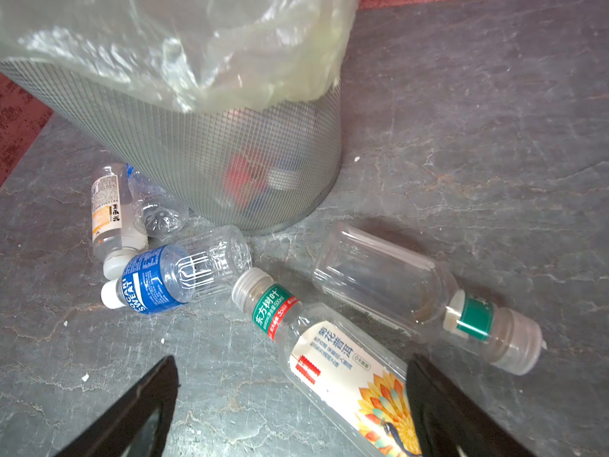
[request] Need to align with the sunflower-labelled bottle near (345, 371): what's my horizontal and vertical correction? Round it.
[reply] Right by 4 cm / down by 8 cm
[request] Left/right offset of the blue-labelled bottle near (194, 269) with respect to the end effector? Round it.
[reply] Left by 9 cm
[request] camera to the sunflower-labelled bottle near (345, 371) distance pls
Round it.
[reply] Approx. 18 cm
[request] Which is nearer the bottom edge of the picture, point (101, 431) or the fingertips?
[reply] Point (101, 431)
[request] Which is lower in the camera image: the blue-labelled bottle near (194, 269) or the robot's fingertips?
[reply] The robot's fingertips
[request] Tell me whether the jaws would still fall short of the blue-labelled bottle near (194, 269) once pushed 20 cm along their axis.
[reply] No
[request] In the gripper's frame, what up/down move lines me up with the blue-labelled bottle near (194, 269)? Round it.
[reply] Down by 6 cm
